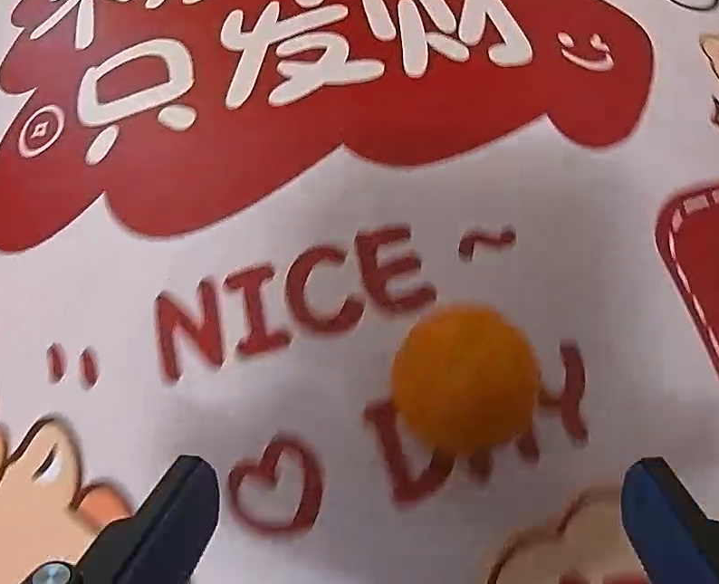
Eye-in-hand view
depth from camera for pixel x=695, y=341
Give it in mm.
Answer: approximately 164 millimeters
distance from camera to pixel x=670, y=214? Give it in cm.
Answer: approximately 18.5 centimeters
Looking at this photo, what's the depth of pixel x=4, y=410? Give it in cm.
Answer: approximately 16.8 centimeters
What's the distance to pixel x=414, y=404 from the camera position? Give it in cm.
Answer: approximately 13.9 centimeters
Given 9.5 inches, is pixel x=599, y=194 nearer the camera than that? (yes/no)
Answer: yes
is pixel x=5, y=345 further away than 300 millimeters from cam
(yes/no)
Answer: no
